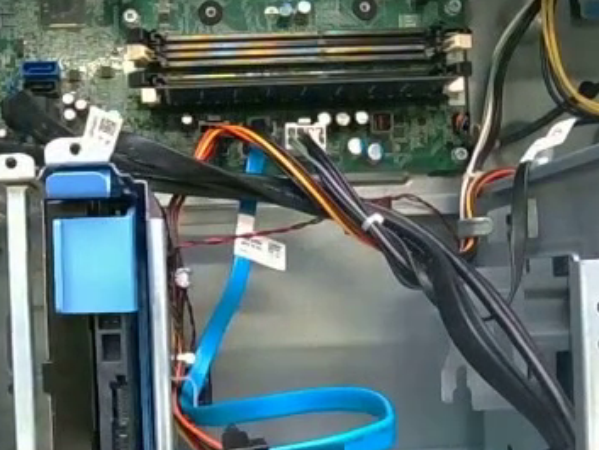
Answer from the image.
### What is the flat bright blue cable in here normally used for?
Carrying data to a drive

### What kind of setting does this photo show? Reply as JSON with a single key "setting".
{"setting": "inside an open computer case"}

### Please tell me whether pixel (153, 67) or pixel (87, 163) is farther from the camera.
pixel (153, 67)

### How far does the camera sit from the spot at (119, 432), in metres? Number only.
0.181

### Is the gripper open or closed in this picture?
The gripper can't be clearly seen in this picture, so there's no telling whether it is open or closed.

